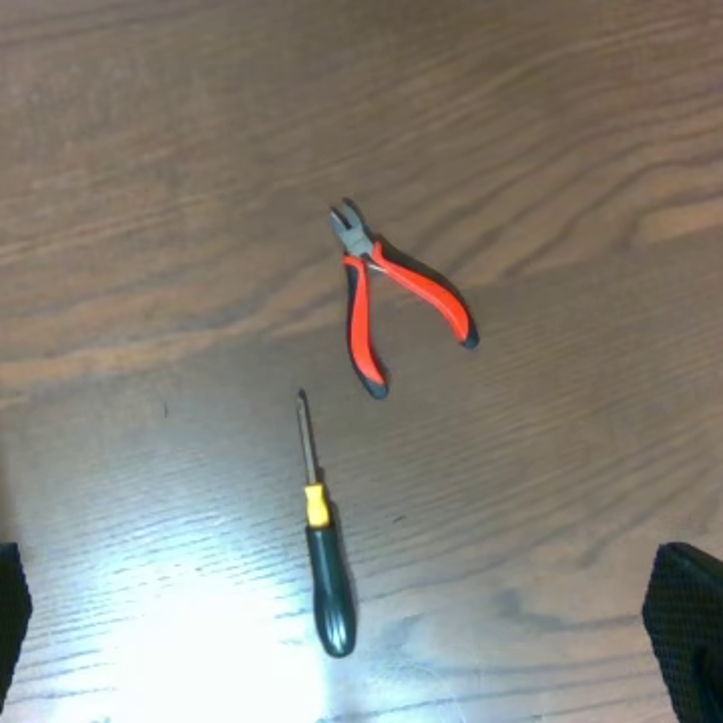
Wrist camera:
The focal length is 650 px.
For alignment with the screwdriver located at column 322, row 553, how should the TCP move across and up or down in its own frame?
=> 0.7 centimeters to the left, then 18.2 centimeters down
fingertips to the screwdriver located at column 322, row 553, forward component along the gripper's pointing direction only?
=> 21.8 centimeters
